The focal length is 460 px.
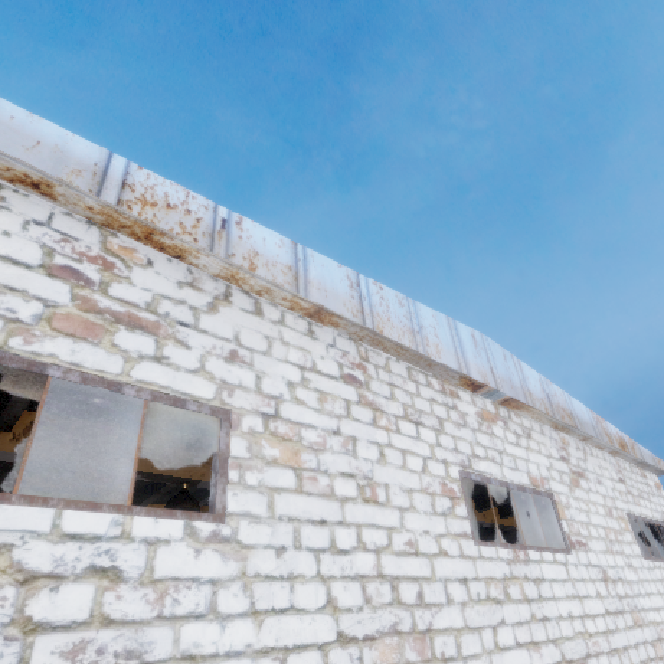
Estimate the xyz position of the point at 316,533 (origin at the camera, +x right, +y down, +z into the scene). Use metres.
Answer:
(-0.14, 1.93, 4.29)

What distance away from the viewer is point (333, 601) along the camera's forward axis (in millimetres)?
4019

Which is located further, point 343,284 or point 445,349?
point 445,349

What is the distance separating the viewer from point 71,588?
9.74 ft

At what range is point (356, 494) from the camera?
4856 mm

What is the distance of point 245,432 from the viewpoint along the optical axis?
4.39 metres

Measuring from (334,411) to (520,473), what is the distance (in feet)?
13.5

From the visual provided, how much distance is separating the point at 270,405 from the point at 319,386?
784 millimetres

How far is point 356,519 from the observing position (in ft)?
15.4

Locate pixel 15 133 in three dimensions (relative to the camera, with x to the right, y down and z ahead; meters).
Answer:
(-2.54, -1.59, 4.18)

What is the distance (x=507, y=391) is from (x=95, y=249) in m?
6.63

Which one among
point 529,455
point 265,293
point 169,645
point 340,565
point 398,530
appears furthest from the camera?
point 529,455

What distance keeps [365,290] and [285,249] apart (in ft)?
4.35

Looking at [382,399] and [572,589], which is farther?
[572,589]

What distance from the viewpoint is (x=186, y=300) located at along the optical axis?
15.7ft

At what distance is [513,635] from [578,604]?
2.10 meters

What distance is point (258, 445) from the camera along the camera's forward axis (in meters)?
4.41

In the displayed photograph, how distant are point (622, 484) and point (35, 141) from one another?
12719 millimetres

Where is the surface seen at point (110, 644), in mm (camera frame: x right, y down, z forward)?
(-1386, 1982, 2924)

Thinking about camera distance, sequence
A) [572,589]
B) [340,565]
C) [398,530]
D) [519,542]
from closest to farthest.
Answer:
[340,565] → [398,530] → [572,589] → [519,542]

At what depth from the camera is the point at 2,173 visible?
13.7 ft

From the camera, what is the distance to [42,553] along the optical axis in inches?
117

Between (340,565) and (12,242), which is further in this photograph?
(340,565)
